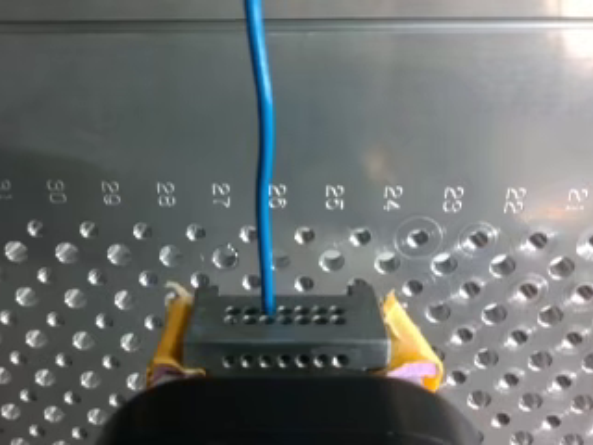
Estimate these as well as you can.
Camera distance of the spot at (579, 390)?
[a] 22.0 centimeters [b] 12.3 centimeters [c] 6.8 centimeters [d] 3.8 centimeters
[a] 22.0 centimeters

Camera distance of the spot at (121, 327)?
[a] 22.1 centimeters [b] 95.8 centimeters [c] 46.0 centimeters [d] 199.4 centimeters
[a] 22.1 centimeters

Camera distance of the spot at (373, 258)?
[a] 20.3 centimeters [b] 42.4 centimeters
[a] 20.3 centimeters

